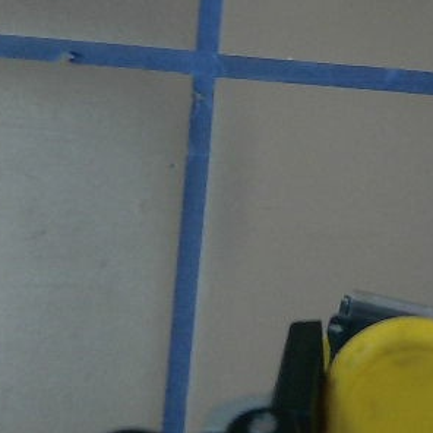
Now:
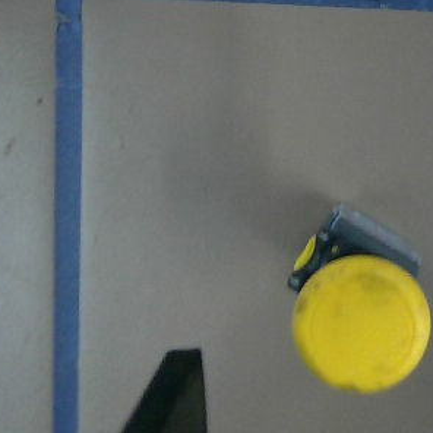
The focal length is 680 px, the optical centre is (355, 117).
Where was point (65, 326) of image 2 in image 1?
[179, 365]
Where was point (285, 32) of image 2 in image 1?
[386, 115]
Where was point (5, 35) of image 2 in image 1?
[146, 109]
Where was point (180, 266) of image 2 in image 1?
[284, 315]
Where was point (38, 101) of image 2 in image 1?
[171, 166]
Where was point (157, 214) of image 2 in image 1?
[267, 268]
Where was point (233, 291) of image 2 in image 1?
hidden
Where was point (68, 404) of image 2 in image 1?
out of view
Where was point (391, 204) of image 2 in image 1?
out of view
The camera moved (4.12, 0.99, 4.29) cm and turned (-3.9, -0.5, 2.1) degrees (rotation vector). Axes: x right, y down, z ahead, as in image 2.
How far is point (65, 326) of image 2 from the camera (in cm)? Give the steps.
Same point in image 1: (179, 365)
Lens distortion: small
With the camera's turn undone = (179, 365) rotated by (3.9, 0.5, -2.1) degrees = (197, 319)
Disparity in x = 197 - 65 = 132 px
Pixels from centre = 197 - 355 = -158 px
Depth = (focal length * move right - pixels from centre * move ahead) / disparity = (680 * 4.12 - (-158) * 4.29) / 132 = (2801.6 - (-677.82)) / 132 = 3479.42 / 132 = 26.4 cm
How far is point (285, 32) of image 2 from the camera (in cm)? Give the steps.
Same point in image 1: (386, 115)
Lens distortion: small
With the camera's turn undone = (386, 115) rotated by (3.9, 0.5, -2.1) degrees = (391, 67)
Disparity in x = 391 - 285 = 106 px
Pixels from centre = 391 - 355 = 36 px
Depth = (focal length * move right - pixels from centre * move ahead) / disparity = (680 * 4.12 - 36 * 4.29) / 106 = (2801.6 - 154.44) / 106 = 2647.16 / 106 = 25.0 cm
